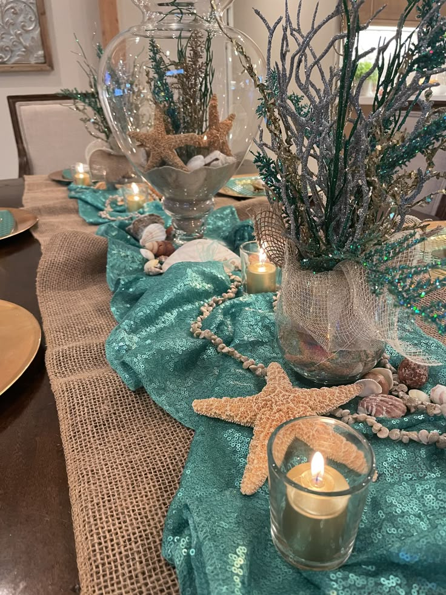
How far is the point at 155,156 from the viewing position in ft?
2.95

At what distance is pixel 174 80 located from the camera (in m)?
0.91

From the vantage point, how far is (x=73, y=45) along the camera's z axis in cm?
294

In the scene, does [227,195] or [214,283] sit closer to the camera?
[214,283]

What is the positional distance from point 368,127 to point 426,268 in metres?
0.14

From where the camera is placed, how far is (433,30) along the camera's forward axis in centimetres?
37

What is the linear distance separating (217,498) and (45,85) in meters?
3.23

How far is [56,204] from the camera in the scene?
1.34m

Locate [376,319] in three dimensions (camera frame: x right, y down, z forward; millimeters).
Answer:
(160, 23, 476)

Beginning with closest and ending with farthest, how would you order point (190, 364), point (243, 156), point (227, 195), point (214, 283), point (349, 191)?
1. point (349, 191)
2. point (190, 364)
3. point (214, 283)
4. point (243, 156)
5. point (227, 195)

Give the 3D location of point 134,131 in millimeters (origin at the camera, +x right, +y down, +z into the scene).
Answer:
(-179, -333, 923)

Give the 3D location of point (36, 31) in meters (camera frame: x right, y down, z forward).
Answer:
(-1.15, -1.64, 2.83)

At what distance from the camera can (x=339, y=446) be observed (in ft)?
1.27

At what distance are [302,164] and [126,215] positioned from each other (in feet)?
2.77

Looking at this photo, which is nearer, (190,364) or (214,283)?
(190,364)

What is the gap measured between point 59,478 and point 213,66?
81cm

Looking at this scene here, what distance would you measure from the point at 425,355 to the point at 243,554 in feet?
0.92

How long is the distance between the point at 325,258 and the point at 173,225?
1.92ft

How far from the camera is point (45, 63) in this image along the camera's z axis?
2.91 m

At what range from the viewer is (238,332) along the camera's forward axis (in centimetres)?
66

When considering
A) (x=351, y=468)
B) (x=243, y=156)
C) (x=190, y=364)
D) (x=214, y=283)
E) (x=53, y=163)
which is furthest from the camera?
(x=53, y=163)

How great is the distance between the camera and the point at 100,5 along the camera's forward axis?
2.75 metres

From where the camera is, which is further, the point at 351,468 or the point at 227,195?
the point at 227,195
